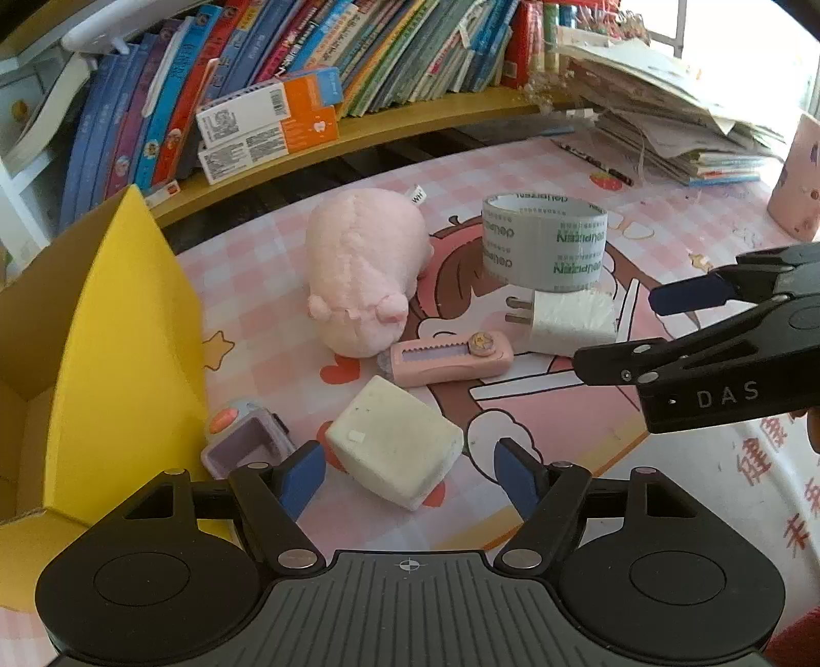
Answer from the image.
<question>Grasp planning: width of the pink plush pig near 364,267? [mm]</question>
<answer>I'd say 64 mm.</answer>
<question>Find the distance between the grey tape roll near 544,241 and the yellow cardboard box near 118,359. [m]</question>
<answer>Roughly 0.217 m in a straight line.</answer>
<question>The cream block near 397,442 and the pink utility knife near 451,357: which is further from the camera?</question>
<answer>Farther: the pink utility knife</answer>
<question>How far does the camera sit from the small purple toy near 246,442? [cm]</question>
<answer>About 15.6 cm.</answer>
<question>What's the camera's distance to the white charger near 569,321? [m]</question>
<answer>Looks like 0.198 m.</answer>
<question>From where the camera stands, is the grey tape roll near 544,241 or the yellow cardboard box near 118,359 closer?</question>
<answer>The yellow cardboard box is nearer.</answer>
